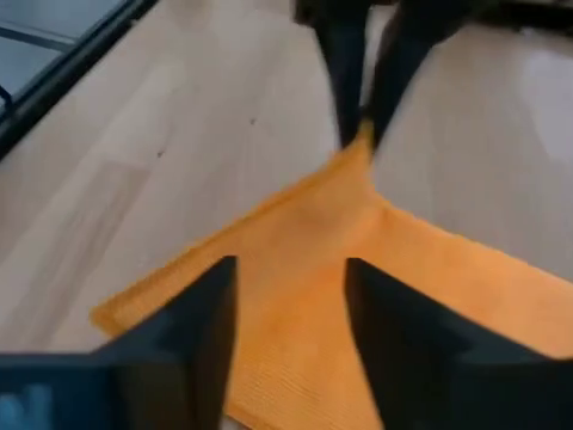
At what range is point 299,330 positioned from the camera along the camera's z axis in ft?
0.636

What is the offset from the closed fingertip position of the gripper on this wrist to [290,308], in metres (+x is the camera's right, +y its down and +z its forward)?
(-0.001, 0.029, 0.089)

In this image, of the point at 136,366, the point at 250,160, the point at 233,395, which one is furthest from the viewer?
the point at 250,160

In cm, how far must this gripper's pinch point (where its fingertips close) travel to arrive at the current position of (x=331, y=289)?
10.4

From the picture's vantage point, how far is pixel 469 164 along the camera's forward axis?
0.295 m

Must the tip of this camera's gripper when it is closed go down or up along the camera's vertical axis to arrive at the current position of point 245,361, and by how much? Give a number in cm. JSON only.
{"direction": "down", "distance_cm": 5.0}

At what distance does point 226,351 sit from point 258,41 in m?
0.333

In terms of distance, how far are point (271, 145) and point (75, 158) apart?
13.1 centimetres

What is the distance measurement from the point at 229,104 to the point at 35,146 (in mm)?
139

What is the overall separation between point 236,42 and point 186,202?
195mm

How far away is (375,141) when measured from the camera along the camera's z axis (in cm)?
16.7

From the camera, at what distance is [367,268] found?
100mm

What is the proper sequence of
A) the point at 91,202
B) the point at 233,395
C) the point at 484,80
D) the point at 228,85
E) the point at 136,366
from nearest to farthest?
the point at 136,366 < the point at 233,395 < the point at 91,202 < the point at 228,85 < the point at 484,80

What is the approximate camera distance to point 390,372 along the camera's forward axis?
0.080 meters

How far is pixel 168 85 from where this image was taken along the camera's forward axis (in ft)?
0.988

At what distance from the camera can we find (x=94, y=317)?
0.179 meters

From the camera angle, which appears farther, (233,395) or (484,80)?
(484,80)

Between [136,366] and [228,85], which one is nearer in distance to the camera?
[136,366]

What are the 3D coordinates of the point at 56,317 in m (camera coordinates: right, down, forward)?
(-0.111, 0.049, 0.179)

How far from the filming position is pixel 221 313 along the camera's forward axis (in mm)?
82

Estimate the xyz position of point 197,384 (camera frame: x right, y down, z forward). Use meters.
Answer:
(-0.015, 0.029, 0.065)

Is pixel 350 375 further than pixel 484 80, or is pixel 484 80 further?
pixel 484 80

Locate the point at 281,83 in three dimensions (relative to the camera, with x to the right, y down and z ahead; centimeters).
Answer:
(-0.5, -11.0, 32.5)

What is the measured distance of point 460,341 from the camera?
0.065 metres

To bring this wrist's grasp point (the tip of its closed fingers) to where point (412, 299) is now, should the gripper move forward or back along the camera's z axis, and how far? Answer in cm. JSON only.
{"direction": "back", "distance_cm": 2.8}

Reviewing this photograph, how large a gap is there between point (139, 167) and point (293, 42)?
0.682 feet

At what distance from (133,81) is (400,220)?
22.7cm
